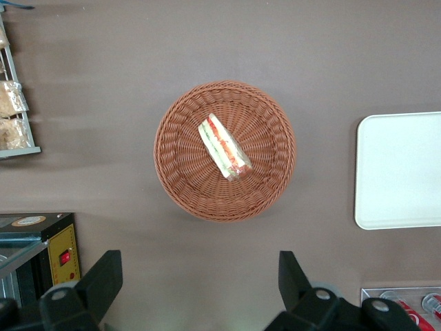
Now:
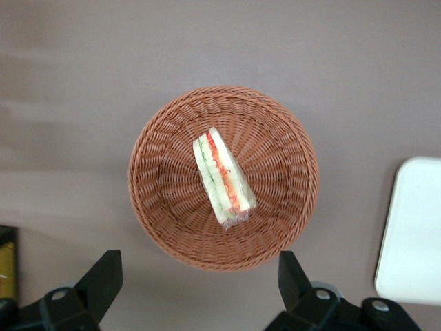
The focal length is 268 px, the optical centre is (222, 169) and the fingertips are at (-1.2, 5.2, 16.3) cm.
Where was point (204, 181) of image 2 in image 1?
[210, 152]
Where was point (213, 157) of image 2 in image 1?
[214, 134]
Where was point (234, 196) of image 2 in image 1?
[233, 158]
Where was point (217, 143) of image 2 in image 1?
[216, 124]
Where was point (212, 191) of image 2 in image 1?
[217, 157]
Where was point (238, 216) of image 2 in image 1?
[238, 171]
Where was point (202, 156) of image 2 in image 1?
[206, 135]
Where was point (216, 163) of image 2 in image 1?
[217, 137]
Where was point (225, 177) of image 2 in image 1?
[225, 146]
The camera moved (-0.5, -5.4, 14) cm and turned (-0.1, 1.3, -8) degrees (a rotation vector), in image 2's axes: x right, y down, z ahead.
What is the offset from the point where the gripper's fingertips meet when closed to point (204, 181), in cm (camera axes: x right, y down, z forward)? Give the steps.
Match in image 1: (210, 152)
Lens distortion: small
With the camera's turn undone = (210, 152) rotated by (0.1, -1.3, 8) degrees = (206, 150)
Disparity in y = 150 - 181 = -31 px
Pixels from centre = 150 - 169 = -19 px
Depth = (focal length × move down - pixels from centre × move ahead) / disparity = (268 × (-5.4) - (-19) × 14) / (-31) = (-1447.2 - (-266)) / (-31) = -1181.2 / (-31) = 38.1 cm
Right of the camera = (x - centre x) × depth / focal length = (204 - 222) × 38.1 / 268 = -2.6 cm
Down from the camera = (y - centre y) × depth / focal length = (181 - 169) × 38.1 / 268 = 1.7 cm
Offset = (right, down, depth) - fingertips = (-2.6, 1.7, 38.1) - (-1.2, 5.2, 16.3) = (-1.4, -3.5, 21.8) cm
Would the fingertips close on that exact spot? no
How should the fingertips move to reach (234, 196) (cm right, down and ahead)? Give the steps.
Match in image 1: (233, 158)
Lens distortion: small
With the camera's turn undone = (233, 158) rotated by (0.1, -1.3, 8) degrees = (228, 159)
Disparity in y = 159 - 196 = -37 px
Pixels from centre = 159 - 169 = -10 px
Depth = (focal length × move down - pixels from centre × move ahead) / disparity = (268 × (-5.4) - (-10) × 14) / (-37) = (-1447.2 - (-140)) / (-37) = -1307.2 / (-37) = 35.3 cm
Right of the camera = (x - centre x) × depth / focal length = (234 - 222) × 35.3 / 268 = 1.6 cm
Down from the camera = (y - centre y) × depth / focal length = (196 - 169) × 35.3 / 268 = 3.6 cm
Offset = (right, down, depth) - fingertips = (1.6, 3.6, 35.3) - (-1.2, 5.2, 16.3) = (2.8, -1.6, 19.0) cm
Would the fingertips close on that exact spot? no
